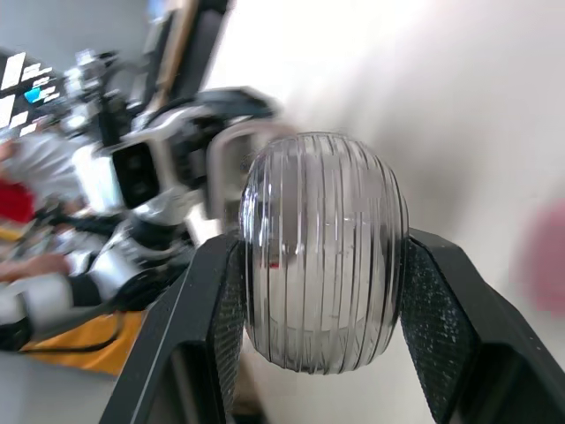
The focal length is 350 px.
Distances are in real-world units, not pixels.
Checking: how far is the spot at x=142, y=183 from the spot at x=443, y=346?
21.2 cm
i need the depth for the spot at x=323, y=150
8.9 cm
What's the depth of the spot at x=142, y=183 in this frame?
23.1 cm
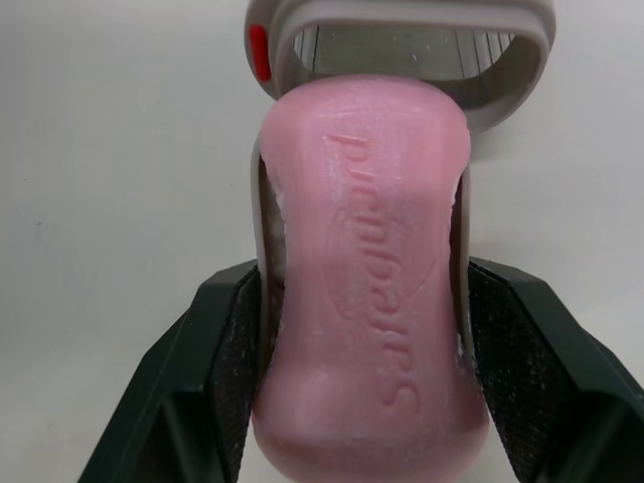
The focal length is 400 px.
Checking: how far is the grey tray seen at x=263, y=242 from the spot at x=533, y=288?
5.7 cm
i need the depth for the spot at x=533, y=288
7.4 cm
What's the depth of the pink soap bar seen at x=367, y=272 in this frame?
7.4 cm
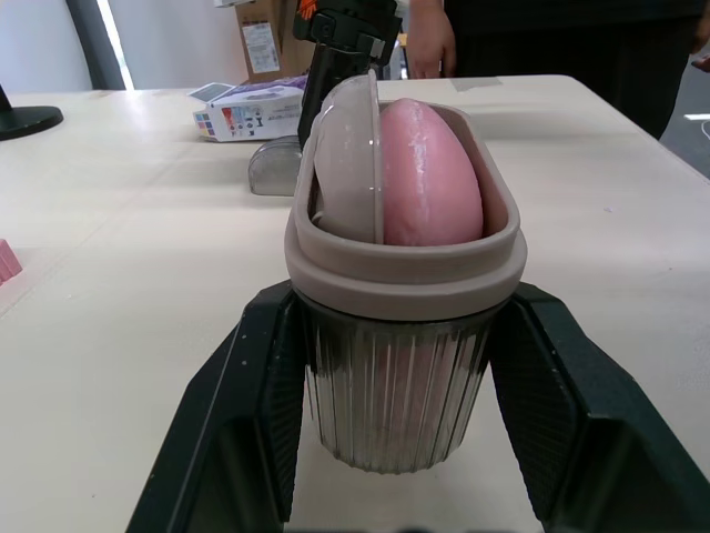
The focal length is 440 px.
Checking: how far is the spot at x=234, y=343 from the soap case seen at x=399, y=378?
3.0 cm
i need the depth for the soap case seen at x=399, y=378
8.0 cm
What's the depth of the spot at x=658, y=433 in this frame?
5.9 cm
